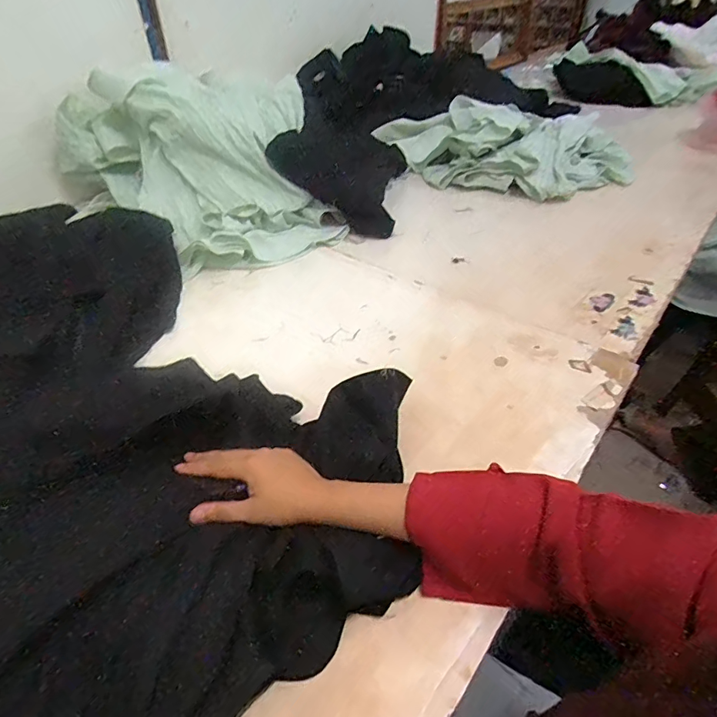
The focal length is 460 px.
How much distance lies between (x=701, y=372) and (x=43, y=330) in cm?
157.2

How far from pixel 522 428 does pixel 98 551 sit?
451 mm

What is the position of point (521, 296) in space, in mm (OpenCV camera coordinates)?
(278, -106, 792)

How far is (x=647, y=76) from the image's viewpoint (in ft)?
5.270

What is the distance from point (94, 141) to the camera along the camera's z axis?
3.300ft

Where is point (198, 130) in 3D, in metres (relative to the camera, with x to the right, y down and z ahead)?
(-0.332, -0.474, 0.962)

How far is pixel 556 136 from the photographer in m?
1.150

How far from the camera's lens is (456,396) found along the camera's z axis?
604 mm

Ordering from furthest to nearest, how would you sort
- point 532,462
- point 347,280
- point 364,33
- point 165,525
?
point 364,33 → point 347,280 → point 532,462 → point 165,525

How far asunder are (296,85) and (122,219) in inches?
24.68

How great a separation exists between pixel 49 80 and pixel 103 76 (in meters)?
0.121

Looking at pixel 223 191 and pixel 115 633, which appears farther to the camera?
pixel 223 191

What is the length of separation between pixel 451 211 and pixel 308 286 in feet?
1.377

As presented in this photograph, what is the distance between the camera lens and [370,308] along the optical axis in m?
0.756

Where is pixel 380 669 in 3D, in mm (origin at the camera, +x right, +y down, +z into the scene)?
(18, 250, 372)

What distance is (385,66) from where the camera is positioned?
146.5 centimetres

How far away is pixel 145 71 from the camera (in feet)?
3.278

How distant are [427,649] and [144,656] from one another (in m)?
0.223

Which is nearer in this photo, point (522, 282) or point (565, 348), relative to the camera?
point (565, 348)

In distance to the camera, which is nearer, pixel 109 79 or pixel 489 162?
pixel 109 79

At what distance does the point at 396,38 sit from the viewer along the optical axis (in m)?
1.447

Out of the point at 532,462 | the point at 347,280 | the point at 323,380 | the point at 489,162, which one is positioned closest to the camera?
the point at 532,462

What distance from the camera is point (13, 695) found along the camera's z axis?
0.992ft
